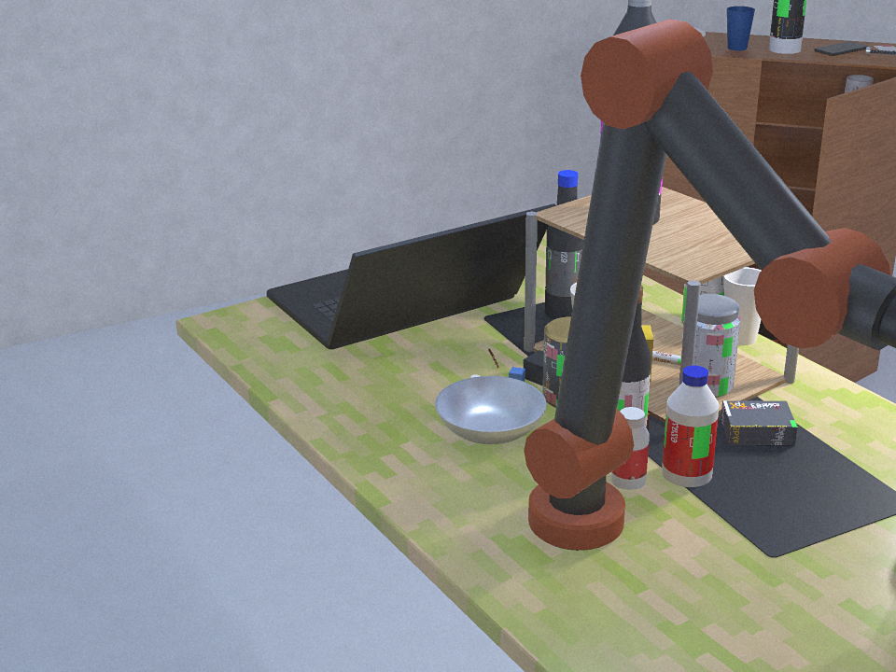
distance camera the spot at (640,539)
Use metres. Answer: 1.45 m.
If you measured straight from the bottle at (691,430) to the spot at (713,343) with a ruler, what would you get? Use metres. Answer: 0.21 m.
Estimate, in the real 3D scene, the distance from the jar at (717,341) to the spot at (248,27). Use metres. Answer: 2.59 m.
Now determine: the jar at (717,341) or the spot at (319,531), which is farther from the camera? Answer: The spot at (319,531).
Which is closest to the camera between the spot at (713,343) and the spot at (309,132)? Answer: The spot at (713,343).
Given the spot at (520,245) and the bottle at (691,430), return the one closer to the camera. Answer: The bottle at (691,430).
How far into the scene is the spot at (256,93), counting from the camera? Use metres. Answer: 3.98 m.
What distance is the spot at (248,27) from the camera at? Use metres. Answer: 3.88 m.
